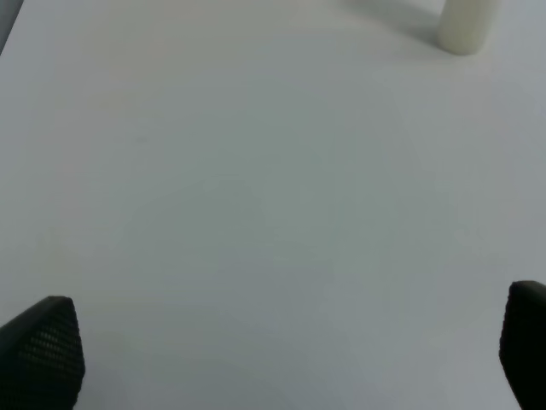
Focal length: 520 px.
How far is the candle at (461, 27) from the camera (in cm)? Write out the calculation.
Real size ≈ 4.9 cm
Endpoints: (437, 27), (490, 27)
Size in pixels = 490 − 437 = 53 px
Distance = focal length × real size / size in pixels = 520 × 4.9 / 53 = 48.1 cm
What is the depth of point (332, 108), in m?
0.478
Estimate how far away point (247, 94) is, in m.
0.485
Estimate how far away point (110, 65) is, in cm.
50.0
